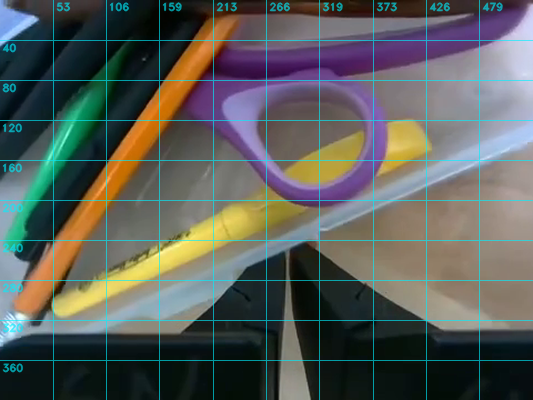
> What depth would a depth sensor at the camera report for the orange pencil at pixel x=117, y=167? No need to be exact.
10 centimetres
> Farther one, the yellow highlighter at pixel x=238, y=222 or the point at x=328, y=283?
the yellow highlighter at pixel x=238, y=222
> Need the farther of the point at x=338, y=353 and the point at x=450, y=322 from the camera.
the point at x=450, y=322
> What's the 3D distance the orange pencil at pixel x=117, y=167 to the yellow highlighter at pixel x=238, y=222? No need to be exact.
4 centimetres
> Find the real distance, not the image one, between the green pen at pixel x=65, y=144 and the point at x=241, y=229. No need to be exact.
6 centimetres
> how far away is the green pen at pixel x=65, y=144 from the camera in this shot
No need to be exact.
11 centimetres
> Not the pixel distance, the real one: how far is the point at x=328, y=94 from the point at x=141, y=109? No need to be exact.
5 centimetres
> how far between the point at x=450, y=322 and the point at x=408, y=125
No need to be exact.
6 centimetres
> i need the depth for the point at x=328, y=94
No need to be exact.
10 centimetres
